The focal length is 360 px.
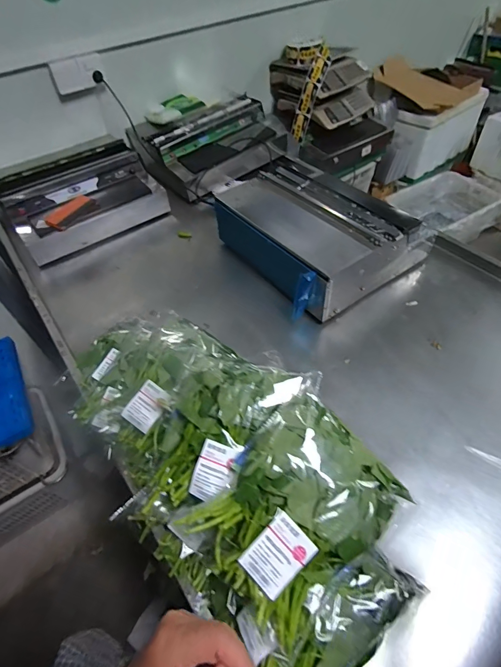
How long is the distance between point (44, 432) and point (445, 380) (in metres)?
1.440

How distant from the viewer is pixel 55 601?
4.207 feet

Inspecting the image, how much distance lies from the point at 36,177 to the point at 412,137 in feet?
6.222

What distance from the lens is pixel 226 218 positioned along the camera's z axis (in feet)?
3.694

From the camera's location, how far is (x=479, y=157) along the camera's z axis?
2.323 m

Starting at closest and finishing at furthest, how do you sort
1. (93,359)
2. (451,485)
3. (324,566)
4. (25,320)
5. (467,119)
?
(324,566) → (451,485) → (93,359) → (25,320) → (467,119)

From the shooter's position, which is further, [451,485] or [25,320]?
[25,320]

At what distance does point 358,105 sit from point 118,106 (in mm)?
1073

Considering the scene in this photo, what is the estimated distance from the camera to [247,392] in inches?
21.91

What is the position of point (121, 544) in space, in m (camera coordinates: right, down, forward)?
(-0.486, 0.798, 1.376)

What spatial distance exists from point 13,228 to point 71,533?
1.138 m

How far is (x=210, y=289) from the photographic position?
1.095 metres

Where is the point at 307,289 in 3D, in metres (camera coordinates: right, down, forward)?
(0.140, -0.109, 0.894)

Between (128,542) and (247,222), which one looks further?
(128,542)

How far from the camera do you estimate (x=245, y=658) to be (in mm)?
272

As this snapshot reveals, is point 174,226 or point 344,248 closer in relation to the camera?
point 344,248

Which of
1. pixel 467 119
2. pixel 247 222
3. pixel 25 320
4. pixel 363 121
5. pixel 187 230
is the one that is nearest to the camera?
pixel 247 222

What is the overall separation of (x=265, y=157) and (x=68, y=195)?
75.7 cm

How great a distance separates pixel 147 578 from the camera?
131.3 centimetres

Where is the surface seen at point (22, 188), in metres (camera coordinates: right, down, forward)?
(-0.750, -0.478, 1.195)

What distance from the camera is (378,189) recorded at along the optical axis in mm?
2199

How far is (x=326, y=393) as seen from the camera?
0.825 metres

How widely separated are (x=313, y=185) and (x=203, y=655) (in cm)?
109.0
